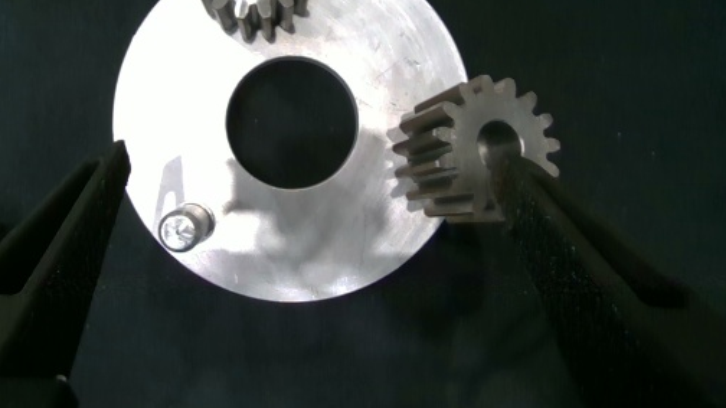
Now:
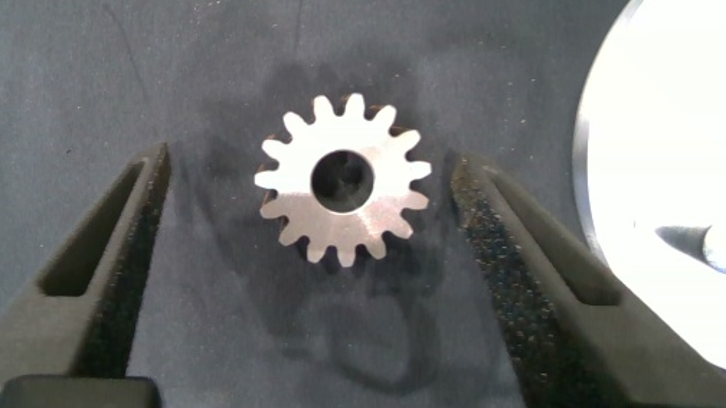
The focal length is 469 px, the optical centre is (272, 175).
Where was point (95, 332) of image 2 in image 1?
on the gripper
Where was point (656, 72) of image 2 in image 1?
[149, 130]
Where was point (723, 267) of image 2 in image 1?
[187, 248]
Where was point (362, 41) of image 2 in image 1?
out of view
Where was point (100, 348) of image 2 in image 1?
on the gripper
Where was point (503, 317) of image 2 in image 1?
on the gripper
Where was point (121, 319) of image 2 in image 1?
on the gripper
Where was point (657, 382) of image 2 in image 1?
on the gripper
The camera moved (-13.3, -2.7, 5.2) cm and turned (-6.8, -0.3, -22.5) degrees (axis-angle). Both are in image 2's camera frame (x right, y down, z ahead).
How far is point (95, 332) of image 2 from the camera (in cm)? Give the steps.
Match in image 1: it moves with the camera, so can't triangulate
Depth by eye ~ 7.0 cm
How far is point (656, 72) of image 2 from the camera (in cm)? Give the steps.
Match in image 1: (149, 130)
Lens distortion: small
With the camera's turn undone = (149, 130) rotated by (6.8, 0.3, 22.5) degrees = (187, 30)
Parallax in x = 187 - 656 = -469 px
Pixels from centre = 187 - 272 = -85 px
Depth = (focal length * move right - pixels from centre * move ahead) / parallax = (469 * (-13.3) - (-85) * 5.2) / (-469) = (-6237.7 - (-442)) / (-469) = -5795.7 / (-469) = 12.4 cm
